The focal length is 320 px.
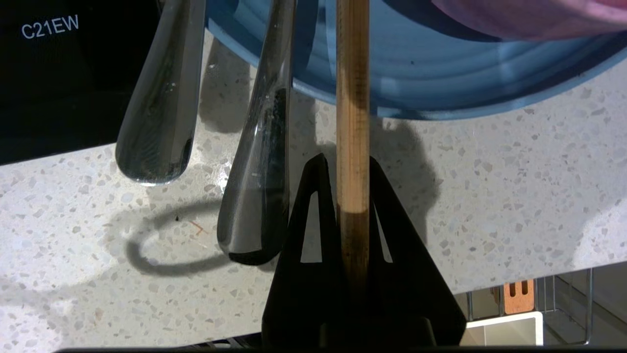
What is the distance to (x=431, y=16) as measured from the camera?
119 mm

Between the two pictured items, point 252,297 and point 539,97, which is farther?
point 252,297

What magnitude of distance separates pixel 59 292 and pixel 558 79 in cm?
22.1

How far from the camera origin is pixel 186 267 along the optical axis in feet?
0.48

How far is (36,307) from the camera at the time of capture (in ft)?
0.49

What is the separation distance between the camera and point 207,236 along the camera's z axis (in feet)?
0.47

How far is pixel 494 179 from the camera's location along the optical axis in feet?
0.44

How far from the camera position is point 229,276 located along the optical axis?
0.481 feet

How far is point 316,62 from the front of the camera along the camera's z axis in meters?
0.12

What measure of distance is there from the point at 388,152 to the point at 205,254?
93mm

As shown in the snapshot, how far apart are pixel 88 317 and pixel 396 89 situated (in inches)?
6.79

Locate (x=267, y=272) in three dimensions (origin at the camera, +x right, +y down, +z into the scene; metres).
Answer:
(-0.021, 0.042, 0.148)

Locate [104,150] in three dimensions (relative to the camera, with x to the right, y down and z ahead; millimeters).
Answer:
(-87, -13, 132)

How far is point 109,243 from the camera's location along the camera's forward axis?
0.466ft

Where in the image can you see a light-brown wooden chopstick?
[352, 122]

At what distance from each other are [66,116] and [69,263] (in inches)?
2.65

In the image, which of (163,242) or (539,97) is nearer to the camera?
(539,97)
